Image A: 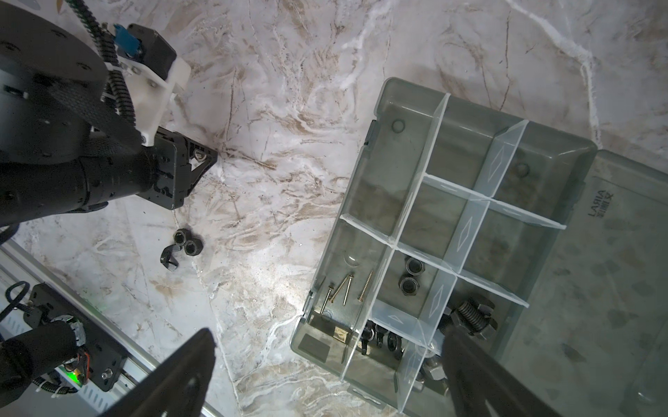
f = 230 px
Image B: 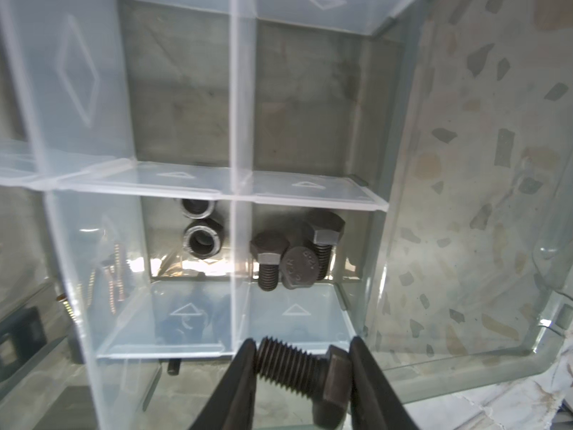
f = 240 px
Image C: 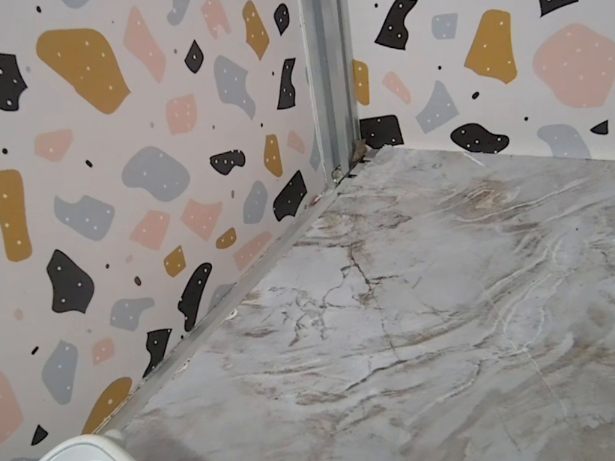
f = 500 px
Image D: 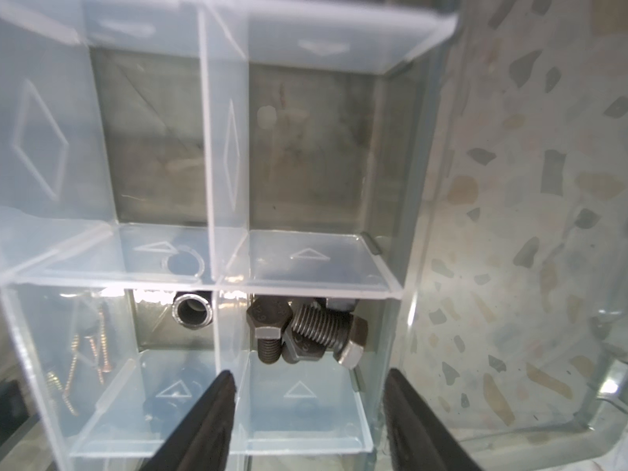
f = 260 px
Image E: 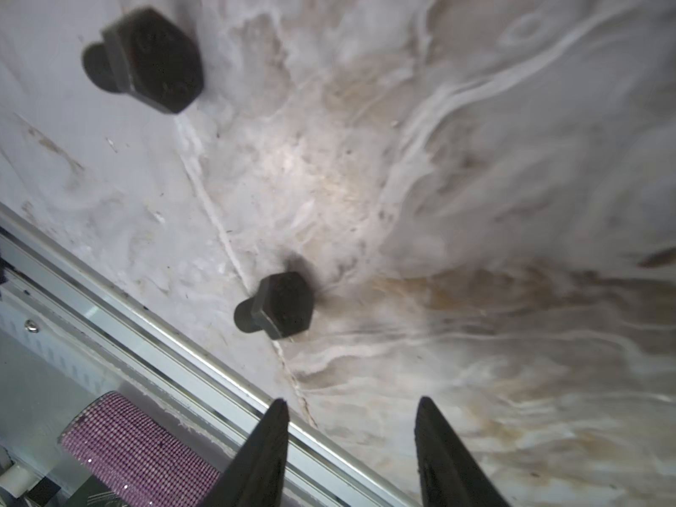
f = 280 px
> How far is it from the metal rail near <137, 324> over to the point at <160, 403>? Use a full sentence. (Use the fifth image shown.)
Between the metal rail near <137, 324> and the point at <160, 403>, the distance is 6.1 centimetres.
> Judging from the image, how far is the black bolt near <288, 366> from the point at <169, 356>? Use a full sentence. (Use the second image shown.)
From the black bolt near <288, 366> to the point at <169, 356> it is 6.5 centimetres.
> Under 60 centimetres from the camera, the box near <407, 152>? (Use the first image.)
Yes.
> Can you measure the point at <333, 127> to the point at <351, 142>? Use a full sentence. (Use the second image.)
The vector from the point at <333, 127> to the point at <351, 142> has a length of 1.4 centimetres.
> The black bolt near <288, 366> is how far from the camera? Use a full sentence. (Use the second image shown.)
The black bolt near <288, 366> has a depth from the camera of 8.4 centimetres.
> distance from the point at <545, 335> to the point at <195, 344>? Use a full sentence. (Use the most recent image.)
The point at <545, 335> and the point at <195, 344> are 17.1 centimetres apart.
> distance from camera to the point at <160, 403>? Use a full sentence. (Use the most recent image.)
The camera is separated from the point at <160, 403> by 20.3 centimetres.
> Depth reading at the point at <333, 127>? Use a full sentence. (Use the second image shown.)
The distance from the camera to the point at <333, 127> is 14.2 centimetres.
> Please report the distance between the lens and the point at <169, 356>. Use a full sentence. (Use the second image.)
The camera sees the point at <169, 356> at a depth of 11.7 centimetres.
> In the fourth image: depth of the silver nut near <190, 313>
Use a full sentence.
The camera sees the silver nut near <190, 313> at a depth of 14.1 centimetres.
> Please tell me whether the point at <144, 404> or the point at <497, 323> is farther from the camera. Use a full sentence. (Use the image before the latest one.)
Between the point at <497, 323> and the point at <144, 404>, the one that lies farther from the camera is the point at <497, 323>.
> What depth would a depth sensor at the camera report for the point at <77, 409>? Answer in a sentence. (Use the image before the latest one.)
The distance between the camera and the point at <77, 409> comes out to 10.8 centimetres.
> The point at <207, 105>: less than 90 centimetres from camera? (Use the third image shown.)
Yes.
